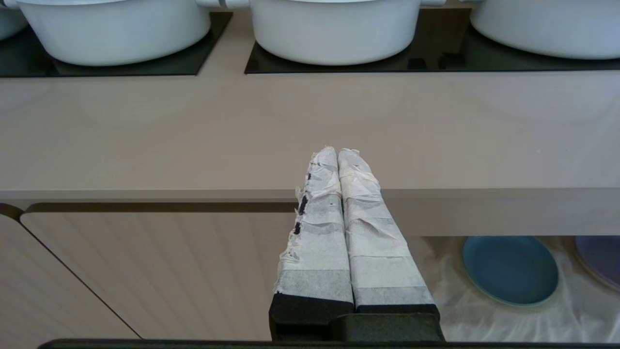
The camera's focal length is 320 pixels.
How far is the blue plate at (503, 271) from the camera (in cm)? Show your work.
Physical size ≈ 19.3 cm
Opposite edges: (465, 271), (558, 271)
Apparent size = 558 - 465 = 93 px
Distance from the camera = focal length × physical size / apparent size = 320 × 19.3 / 93 = 66.4 cm
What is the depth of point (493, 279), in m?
0.69
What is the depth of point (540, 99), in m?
0.46
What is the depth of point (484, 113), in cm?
43.0
